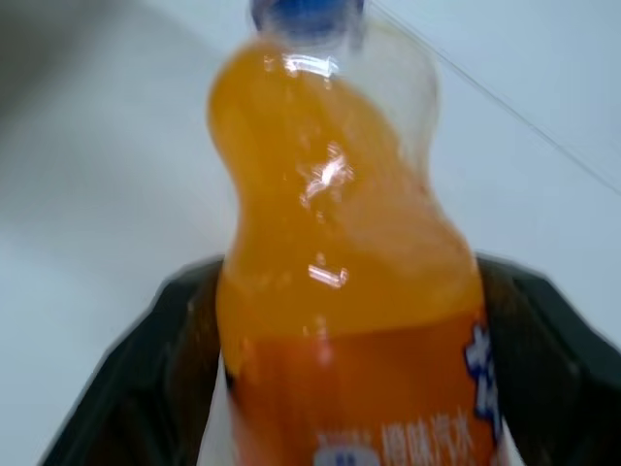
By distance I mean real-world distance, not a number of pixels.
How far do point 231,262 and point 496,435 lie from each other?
0.061 meters

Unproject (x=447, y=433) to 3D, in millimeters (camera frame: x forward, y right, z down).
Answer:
(64, 24, 34)

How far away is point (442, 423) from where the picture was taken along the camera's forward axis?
6.4 cm

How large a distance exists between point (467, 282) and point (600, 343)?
2.3 centimetres

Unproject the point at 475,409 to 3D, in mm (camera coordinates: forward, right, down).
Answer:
(67, 30, 31)

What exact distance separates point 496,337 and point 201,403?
59 mm

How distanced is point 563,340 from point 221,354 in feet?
0.204

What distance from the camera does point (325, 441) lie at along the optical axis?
0.063 metres

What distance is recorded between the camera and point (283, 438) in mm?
66

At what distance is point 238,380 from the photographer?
7.1 cm

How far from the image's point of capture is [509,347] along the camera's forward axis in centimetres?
7.2

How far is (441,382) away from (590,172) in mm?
224

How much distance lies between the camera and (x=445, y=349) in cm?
6.7

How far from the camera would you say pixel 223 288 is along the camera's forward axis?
3.08 inches

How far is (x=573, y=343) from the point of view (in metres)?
0.060

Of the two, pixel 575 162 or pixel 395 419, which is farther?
pixel 575 162

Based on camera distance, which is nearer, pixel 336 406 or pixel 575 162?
pixel 336 406

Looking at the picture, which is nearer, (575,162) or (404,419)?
(404,419)

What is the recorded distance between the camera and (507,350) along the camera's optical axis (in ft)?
0.238

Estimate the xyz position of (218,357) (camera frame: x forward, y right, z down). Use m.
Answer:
(0.080, -0.018, 0.026)
